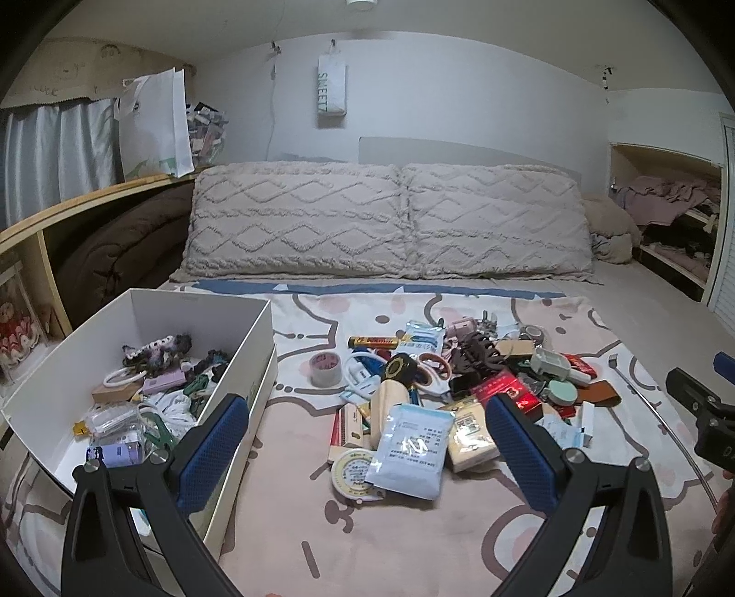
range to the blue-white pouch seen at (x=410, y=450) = 24.0 centimetres
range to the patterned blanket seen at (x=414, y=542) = 18.6 centimetres
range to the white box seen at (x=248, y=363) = 27.5 centimetres
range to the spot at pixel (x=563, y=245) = 72.7 centimetres
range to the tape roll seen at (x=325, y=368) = 37.6 centimetres
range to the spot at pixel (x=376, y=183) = 76.4 centimetres
